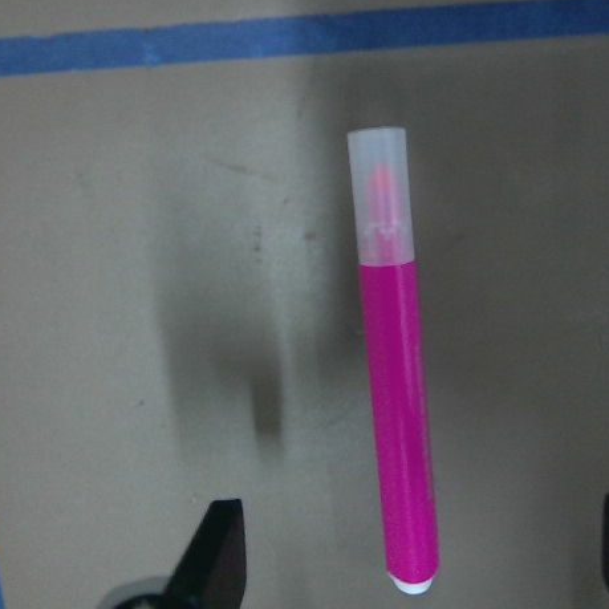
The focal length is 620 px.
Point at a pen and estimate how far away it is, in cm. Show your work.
Location: (376, 150)
Edges: (368, 363), (421, 359)
Size in the image = √((421 - 368)² + (363 - 359)²) = 53 px
Physical size ≈ 1.5 cm
Depth = focal length · physical size / size in the image = 620 · 1.5 / 53 = 17.5 cm
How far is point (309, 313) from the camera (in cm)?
17.6
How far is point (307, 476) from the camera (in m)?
0.185
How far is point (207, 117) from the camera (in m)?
0.166
